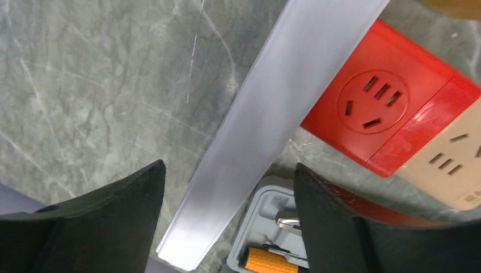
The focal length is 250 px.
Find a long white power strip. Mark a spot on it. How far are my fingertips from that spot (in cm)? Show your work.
Where the fingertips would meet: at (229, 166), depth ≈ 14.9 cm
Long white power strip: at (321, 28), depth ≈ 8.9 cm
Forward = object depth - fingertip depth = 8.9 - 14.9 = -6.0 cm
Right of the fingertips ≈ 3.6 cm
Down from the fingertips ≈ -5.7 cm
Straight-line distance = √(forward² + right² + down²) = √((-6.0)² + 3.6² + (-5.7)²) = 9.0 cm
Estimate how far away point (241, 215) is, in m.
0.25
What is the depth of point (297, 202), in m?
0.14
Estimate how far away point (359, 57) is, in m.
0.11
